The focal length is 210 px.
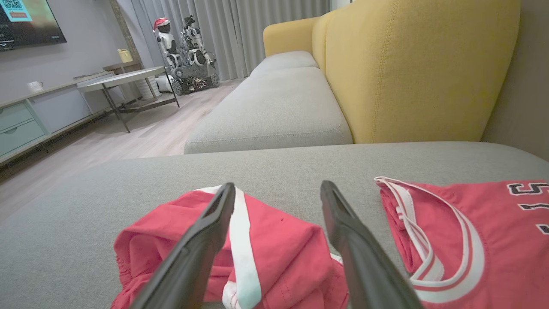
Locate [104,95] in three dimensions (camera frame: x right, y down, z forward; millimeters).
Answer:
(-1929, -857, 2336)

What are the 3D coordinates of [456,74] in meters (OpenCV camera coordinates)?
(0.396, -0.213, 0.446)

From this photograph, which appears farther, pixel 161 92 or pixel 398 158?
pixel 161 92

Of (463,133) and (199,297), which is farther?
(463,133)

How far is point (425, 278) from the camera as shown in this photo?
176 mm

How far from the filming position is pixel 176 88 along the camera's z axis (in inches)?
125.09

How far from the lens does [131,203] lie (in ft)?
1.213

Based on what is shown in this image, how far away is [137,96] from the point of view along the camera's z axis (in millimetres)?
3142

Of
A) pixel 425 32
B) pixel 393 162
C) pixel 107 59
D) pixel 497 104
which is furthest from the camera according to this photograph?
pixel 107 59

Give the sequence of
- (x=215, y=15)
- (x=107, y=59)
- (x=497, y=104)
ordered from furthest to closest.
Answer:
(x=215, y=15) → (x=107, y=59) → (x=497, y=104)

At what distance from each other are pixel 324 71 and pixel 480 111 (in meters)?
1.109

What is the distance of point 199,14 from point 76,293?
13.198ft

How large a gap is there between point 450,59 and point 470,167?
10.15 inches

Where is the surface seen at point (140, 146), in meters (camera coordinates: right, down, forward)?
(-1.062, -0.193, 1.646)

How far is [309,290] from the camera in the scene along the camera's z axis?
16.5 cm

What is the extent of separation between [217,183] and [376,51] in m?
0.465

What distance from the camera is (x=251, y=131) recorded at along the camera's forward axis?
0.669 meters

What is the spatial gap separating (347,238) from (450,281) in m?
0.166

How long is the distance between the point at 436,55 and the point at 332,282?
1.675 ft

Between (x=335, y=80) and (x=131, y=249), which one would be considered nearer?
(x=131, y=249)

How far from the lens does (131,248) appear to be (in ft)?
0.698

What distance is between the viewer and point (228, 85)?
324.5 cm

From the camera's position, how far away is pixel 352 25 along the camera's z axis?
0.659 metres
